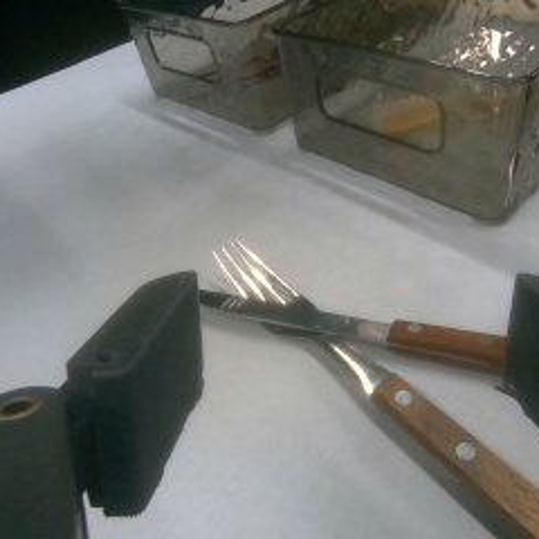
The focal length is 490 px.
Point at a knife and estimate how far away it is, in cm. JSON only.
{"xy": [443, 344], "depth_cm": 18.7}
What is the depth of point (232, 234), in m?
0.273
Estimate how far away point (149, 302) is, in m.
0.084
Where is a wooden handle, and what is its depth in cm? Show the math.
Location: (486, 477)
Endpoints: (465, 486), (491, 455)
Size in the image = sqrt((491 - 465)^2 + (486 - 455)^2) = 40 px
True size ≈ 1.3 cm
Depth = focal length * true size / size in the image = 490 * 1.3 / 40 = 15.9 cm
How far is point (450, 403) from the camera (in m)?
0.182
